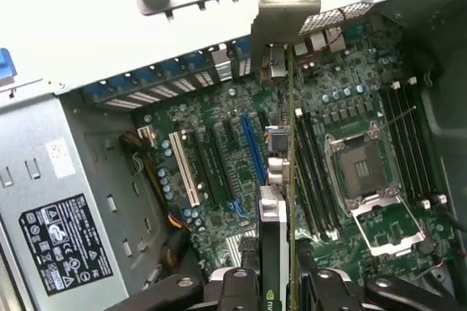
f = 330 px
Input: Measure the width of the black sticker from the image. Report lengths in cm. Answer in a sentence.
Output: For the black sticker, the width is 4.9 cm.
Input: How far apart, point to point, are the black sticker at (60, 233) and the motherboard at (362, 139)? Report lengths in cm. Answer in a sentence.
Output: In the real scene, the black sticker at (60, 233) and the motherboard at (362, 139) are separated by 31.6 cm, point to point.
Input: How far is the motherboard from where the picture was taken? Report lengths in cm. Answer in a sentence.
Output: In camera coordinates, the motherboard has a depth of 39.0 cm.
